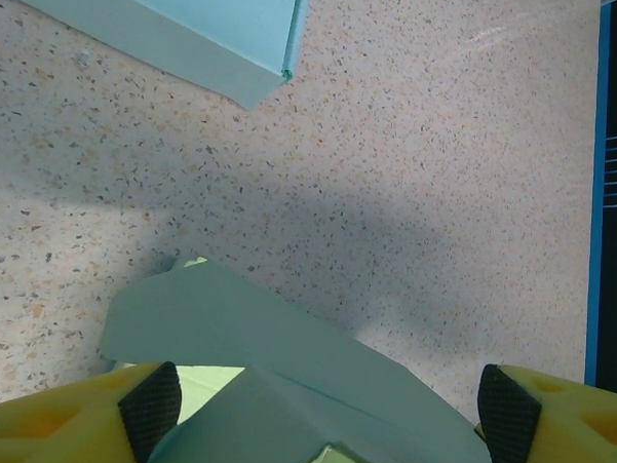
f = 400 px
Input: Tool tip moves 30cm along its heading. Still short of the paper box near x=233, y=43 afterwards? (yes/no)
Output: no
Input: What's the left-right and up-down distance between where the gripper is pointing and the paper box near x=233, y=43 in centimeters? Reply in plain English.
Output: About 5cm to the left and 7cm up.
